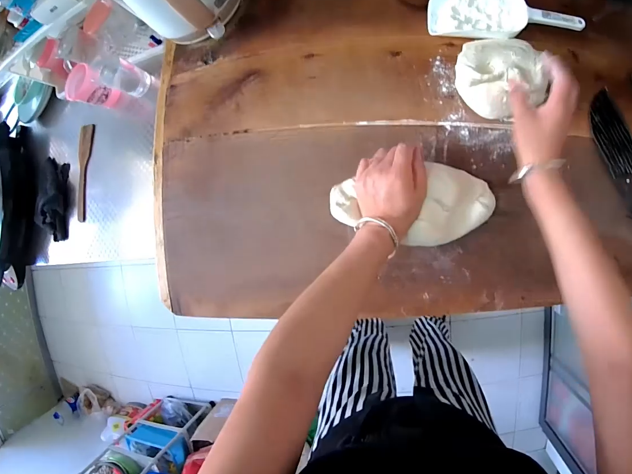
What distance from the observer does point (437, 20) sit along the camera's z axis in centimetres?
43.8

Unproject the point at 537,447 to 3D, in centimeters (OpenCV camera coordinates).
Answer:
(97.2, 100.8, 117.1)

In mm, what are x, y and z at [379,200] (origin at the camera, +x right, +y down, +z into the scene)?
(76, -44, 419)

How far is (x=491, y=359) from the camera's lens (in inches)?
48.29

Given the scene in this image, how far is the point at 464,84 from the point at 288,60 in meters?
0.267

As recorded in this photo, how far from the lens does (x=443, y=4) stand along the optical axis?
423 millimetres

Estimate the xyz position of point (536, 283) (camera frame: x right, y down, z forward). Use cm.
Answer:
(32.5, 7.0, 44.4)

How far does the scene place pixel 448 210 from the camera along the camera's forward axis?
421 millimetres

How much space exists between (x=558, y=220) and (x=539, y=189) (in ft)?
0.127

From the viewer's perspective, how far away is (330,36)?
1.567 ft

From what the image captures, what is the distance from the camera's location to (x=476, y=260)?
463 millimetres

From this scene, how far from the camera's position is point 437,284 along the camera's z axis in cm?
47.4

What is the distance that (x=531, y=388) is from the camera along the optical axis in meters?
1.174

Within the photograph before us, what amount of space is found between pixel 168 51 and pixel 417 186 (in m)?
0.509

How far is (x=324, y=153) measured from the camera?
49.0 centimetres
